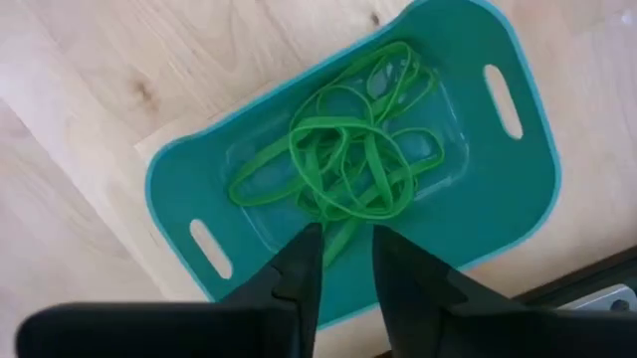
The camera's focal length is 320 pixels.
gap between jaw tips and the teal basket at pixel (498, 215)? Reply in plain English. I'd put it at 0.078 m.
